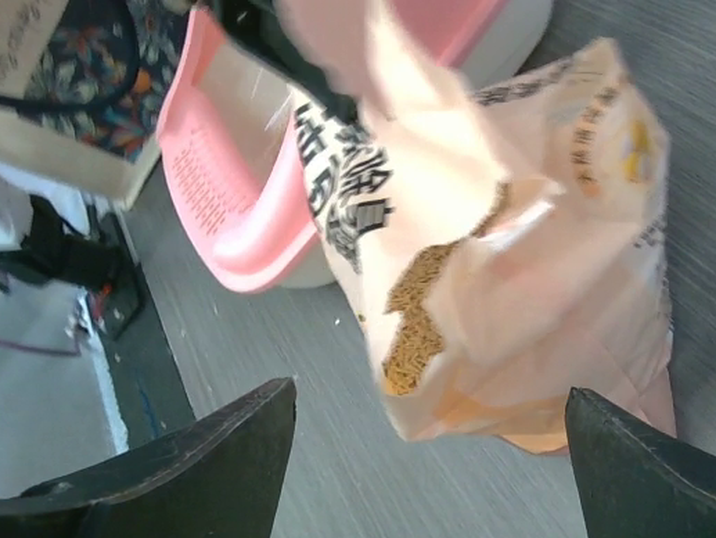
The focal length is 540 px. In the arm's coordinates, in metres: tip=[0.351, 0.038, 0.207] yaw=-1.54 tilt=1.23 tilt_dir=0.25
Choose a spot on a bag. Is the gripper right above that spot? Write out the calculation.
Bag: pixel (489, 222)
Going straight down, the gripper lands at: (611, 449)
Offset right in the image ≈ 0.014 m, after correcting for the viewing angle (in raw pixels, the point is left of the landing spot)
Offset up in the image ≈ 0.057 m
Image right, in the arm's axes = (cos(yaw), sin(yaw)) = (cos(-1.54), sin(-1.54)) = (0.031, -1.000)
Image up, in the arm's axes = (-sin(yaw), cos(yaw)) = (1.000, 0.031)
Move = offset right * image right + offset up * image up = 0.014 * (0.031, -1.000) + 0.057 * (1.000, 0.031) = (0.057, -0.012) m
Goal = tip + move = (0.351, 0.038) + (0.057, -0.012) = (0.408, 0.026) m
Length of the move = sqrt(0.057^2 + (-0.012)^2) = 0.058 m
Lined up (within 0.02 m)? 0.058 >= 0.02, so no
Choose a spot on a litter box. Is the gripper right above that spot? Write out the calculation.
Litter box: pixel (231, 165)
Going straight down, the gripper lands at: (611, 449)
Offset right in the image ≈ -0.272 m
Offset up in the image ≈ 0.234 m
Image right, in the arm's axes = (cos(yaw), sin(yaw)) = (cos(-1.54), sin(-1.54)) = (0.031, -1.000)
Image up, in the arm's axes = (-sin(yaw), cos(yaw)) = (1.000, 0.031)
Move = offset right * image right + offset up * image up = -0.272 * (0.031, -1.000) + 0.234 * (1.000, 0.031) = (0.226, 0.279) m
Goal = tip + move = (0.351, 0.038) + (0.226, 0.279) = (0.577, 0.317) m
Length of the move = sqrt(0.226^2 + 0.279^2) = 0.359 m
Lined up (within 0.02 m)? 0.359 >= 0.02, so no
